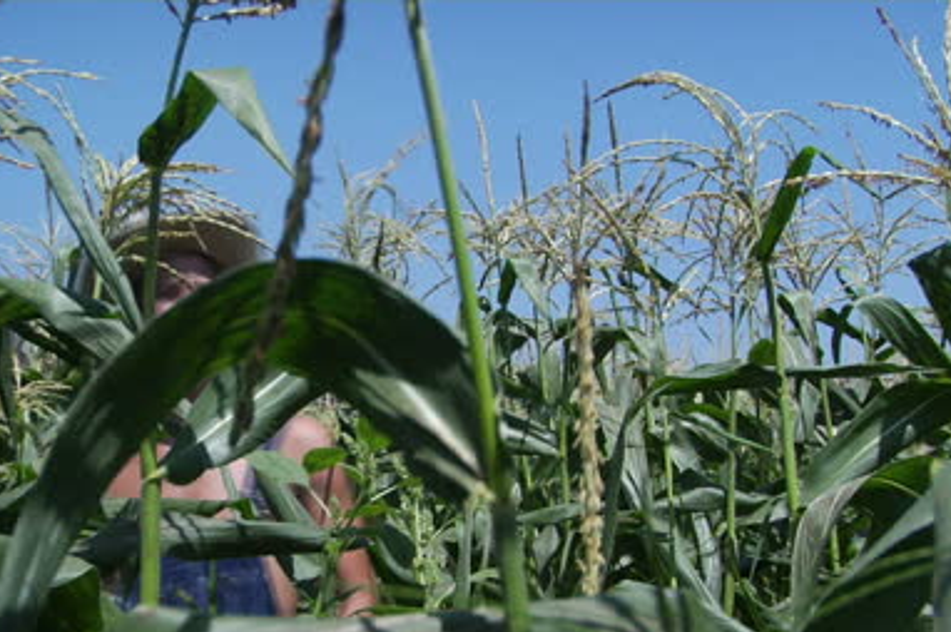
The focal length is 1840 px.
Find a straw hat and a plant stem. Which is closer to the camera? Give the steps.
Straw hat: at (190, 237), depth ≈ 402.3 cm
Plant stem: at (782, 396), depth ≈ 354.8 cm
Comparison: 354.8 < 402.3
Closer to the camera: plant stem
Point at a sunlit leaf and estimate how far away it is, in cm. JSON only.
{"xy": [887, 431], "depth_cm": 321.6}
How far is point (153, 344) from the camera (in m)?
2.16
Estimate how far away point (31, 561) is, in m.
2.25
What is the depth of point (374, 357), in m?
2.17
